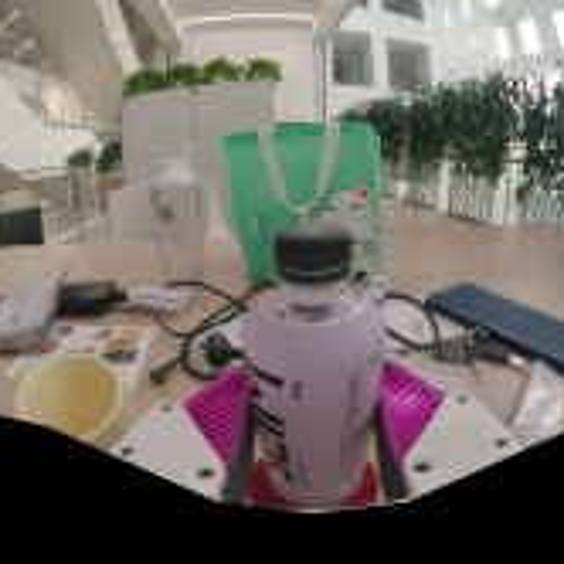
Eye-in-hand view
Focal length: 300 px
1. Find the depth of the surface at 494,341.
Around 28.6 cm.
2. What's the front-to-back distance from the surface at 280,344 to the tabletop near 137,375, relative to the camera?
Around 18.8 cm.
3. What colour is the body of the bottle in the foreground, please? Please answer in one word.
Purple
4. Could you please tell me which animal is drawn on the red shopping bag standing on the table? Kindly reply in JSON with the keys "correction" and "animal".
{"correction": "The bag is green, not red.", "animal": "cat"}
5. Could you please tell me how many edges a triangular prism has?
A triangular prism has nine edges.
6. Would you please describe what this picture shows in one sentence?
A gripper is positioned around a bottle with a dark lid at a cluttered table, with a bag, a cup, cables and a keyboard nearby, in a bright indoor space with plants.
